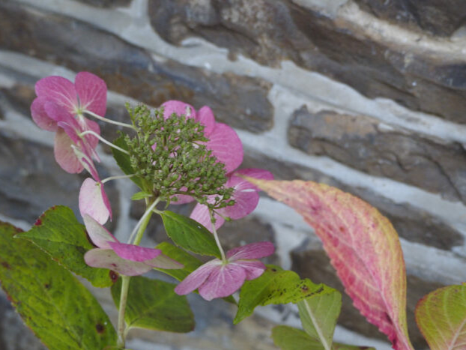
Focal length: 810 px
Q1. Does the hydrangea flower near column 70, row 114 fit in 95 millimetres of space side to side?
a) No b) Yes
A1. b)

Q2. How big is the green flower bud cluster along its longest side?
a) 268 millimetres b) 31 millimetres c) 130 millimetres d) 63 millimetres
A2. d)

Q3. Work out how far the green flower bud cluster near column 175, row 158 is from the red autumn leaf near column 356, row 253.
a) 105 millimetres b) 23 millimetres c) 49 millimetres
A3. a)

